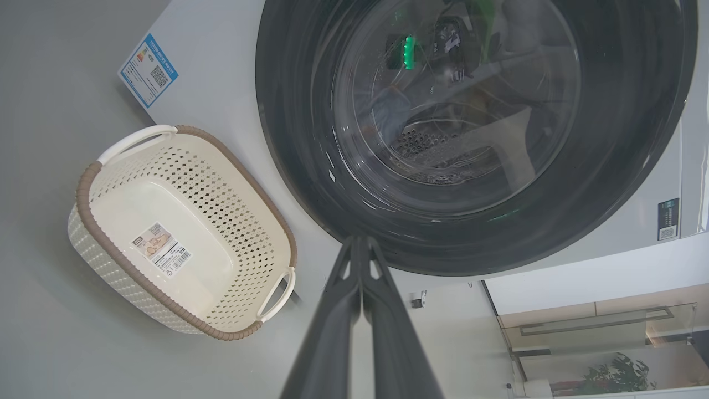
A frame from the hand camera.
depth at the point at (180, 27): 36.9cm
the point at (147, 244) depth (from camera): 41.7cm
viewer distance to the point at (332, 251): 53.1cm
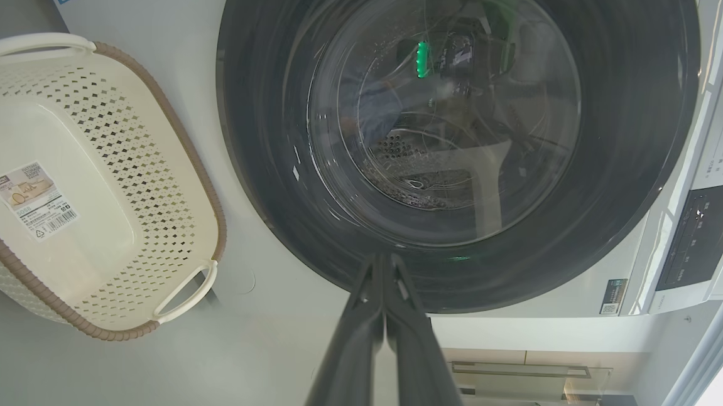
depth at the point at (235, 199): 48.7cm
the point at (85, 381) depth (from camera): 43.1cm
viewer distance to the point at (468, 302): 37.3cm
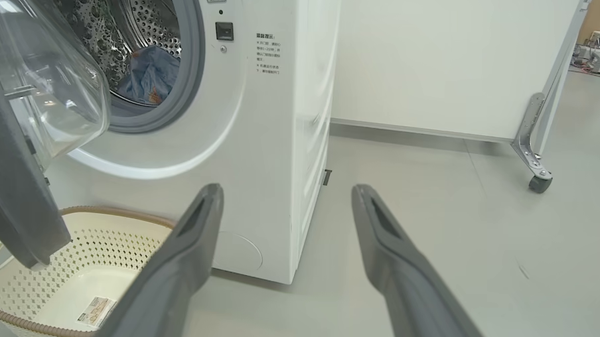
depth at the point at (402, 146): 120.8cm
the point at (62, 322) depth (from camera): 54.1cm
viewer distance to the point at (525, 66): 96.7cm
